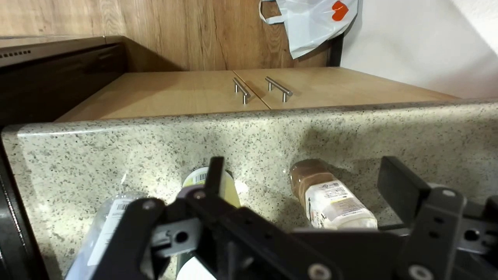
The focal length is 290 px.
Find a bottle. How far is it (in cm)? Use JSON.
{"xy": [336, 210], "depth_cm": 34.0}
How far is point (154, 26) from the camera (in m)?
1.11
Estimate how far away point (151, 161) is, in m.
0.42
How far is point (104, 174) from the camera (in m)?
0.41
